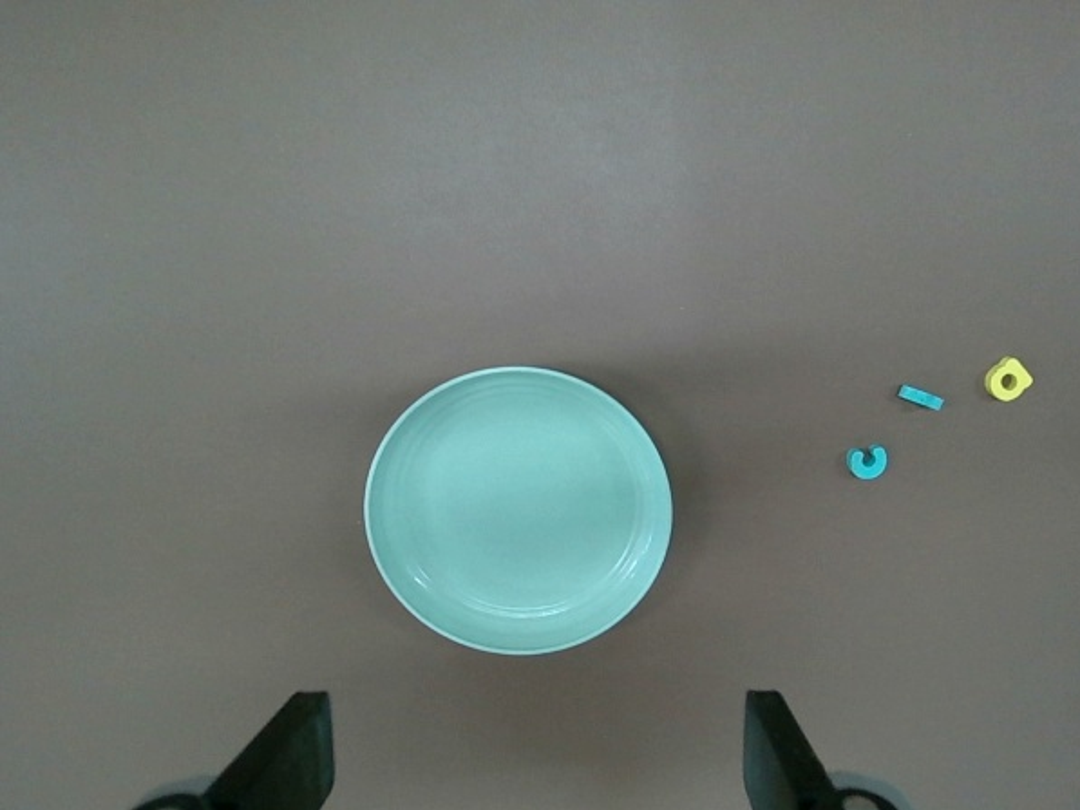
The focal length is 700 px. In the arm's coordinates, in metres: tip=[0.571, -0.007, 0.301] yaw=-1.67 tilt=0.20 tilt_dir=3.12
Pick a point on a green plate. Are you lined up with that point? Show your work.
Green plate: pixel (520, 492)
Spot straight below the gripper: (560, 406)
Offset right in the picture: about -0.028 m
Offset up in the picture: about -0.058 m
Picture right, in the arm's axes = (cos(yaw), sin(yaw)) = (cos(-1.67), sin(-1.67)) = (-0.099, -0.995)
Picture up, in the arm's axes = (-sin(yaw), cos(yaw)) = (0.995, -0.099)
Move = offset right * picture right + offset up * picture up = -0.028 * (-0.099, -0.995) + (-0.058) * (0.995, -0.099) = (-0.055, 0.034) m
Target = tip + move = (0.571, -0.007) + (-0.055, 0.034) = (0.516, 0.027) m
Length of the move = sqrt((-0.055)^2 + 0.034^2) = 0.065 m
Lined up (within 0.02 m)? 0.065 >= 0.02, so no
